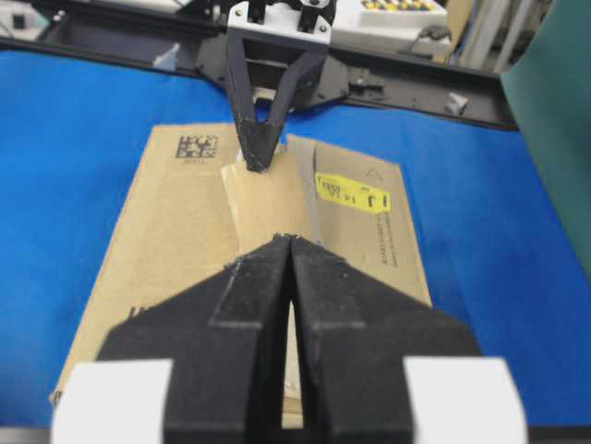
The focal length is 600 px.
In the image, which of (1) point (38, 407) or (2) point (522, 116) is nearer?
(1) point (38, 407)

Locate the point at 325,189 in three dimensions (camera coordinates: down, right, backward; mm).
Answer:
(-31, 25, -453)

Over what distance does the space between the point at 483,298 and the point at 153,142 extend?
0.332 metres

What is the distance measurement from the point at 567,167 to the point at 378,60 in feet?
1.122

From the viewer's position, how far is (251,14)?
40.7cm

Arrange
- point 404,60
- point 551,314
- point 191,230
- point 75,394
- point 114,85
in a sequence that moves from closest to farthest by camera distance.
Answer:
point 75,394
point 191,230
point 551,314
point 114,85
point 404,60

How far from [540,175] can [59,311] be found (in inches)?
23.02

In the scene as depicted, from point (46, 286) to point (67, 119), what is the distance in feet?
0.790

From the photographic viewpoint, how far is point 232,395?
6.5 centimetres

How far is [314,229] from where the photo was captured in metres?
0.410

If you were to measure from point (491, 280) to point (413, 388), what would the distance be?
55.0 centimetres

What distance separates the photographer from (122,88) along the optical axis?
2.322 ft

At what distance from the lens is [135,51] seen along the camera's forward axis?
796 millimetres

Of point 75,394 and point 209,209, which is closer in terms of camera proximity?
point 75,394

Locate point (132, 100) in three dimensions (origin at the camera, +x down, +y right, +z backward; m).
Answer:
(-0.150, -0.184, -0.693)

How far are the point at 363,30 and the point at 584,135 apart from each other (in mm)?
594

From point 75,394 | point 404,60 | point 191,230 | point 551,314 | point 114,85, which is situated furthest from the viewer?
point 404,60

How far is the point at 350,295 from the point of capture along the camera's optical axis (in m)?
0.093

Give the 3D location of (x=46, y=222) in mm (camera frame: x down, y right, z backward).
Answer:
(-7, -212, -518)

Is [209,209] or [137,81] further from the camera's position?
[137,81]

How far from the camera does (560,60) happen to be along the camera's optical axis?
0.746 m

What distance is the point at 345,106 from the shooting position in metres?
0.795

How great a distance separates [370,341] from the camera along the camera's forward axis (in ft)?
0.246
